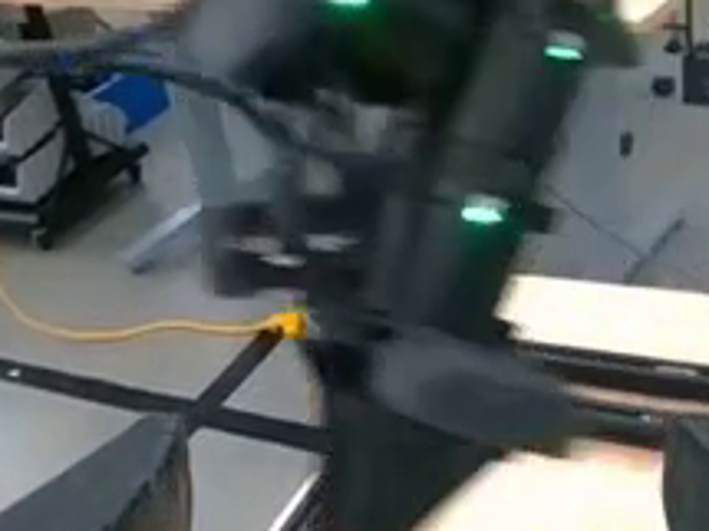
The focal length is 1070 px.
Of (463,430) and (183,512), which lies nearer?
(183,512)

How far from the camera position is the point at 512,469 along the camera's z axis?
71.8 cm

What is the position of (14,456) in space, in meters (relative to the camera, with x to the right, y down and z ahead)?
(-0.738, 0.416, 2.300)

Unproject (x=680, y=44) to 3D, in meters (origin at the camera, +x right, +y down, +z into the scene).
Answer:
(0.519, -0.351, 1.711)

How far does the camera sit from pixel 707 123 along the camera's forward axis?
3022mm

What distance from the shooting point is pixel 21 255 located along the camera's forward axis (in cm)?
314.0

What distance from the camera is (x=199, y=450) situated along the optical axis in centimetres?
220.8

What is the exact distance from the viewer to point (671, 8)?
165.5 centimetres

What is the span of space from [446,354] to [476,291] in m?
0.054

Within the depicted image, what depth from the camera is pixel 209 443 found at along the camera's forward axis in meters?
2.222

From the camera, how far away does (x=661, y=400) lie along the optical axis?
0.734 meters

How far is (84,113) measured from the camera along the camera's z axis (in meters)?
3.266

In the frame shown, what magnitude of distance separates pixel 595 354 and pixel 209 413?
1.628m

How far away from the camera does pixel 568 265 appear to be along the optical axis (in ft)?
8.163

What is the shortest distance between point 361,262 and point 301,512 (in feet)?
1.290

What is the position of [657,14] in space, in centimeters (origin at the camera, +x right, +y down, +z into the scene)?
(46.1, -38.1, 163.4)

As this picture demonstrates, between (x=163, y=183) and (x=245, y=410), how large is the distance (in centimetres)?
128.7

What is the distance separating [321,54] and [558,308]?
581 millimetres

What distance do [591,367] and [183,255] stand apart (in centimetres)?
228.3
